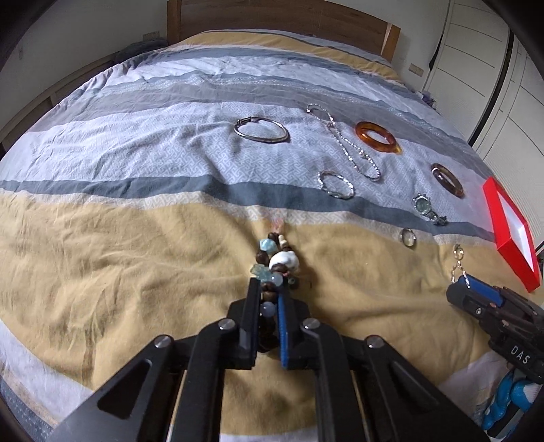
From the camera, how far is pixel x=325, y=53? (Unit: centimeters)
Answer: 88.0 cm
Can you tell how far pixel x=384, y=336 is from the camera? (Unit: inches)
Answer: 4.3 in
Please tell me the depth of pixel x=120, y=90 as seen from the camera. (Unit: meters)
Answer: 0.354 m
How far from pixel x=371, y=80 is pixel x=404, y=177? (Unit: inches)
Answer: 31.3 in
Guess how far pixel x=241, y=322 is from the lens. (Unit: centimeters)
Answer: 7.6 cm
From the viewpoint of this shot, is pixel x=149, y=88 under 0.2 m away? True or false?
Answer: false
